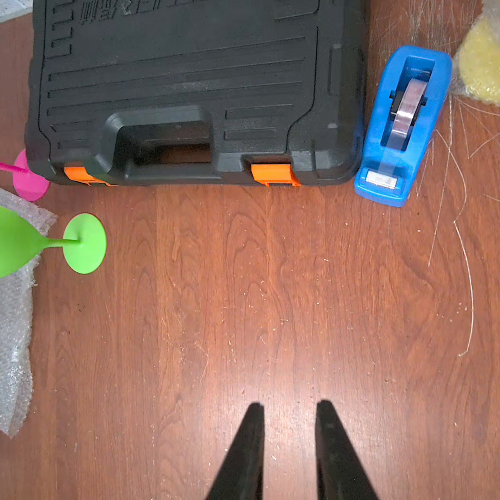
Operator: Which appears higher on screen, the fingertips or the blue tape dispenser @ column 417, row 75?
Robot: the blue tape dispenser @ column 417, row 75
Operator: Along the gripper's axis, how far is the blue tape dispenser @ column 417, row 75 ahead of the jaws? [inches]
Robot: 9.1 inches
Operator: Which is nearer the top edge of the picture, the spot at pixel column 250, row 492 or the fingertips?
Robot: the fingertips
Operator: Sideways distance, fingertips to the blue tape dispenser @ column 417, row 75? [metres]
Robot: 0.103 metres to the right
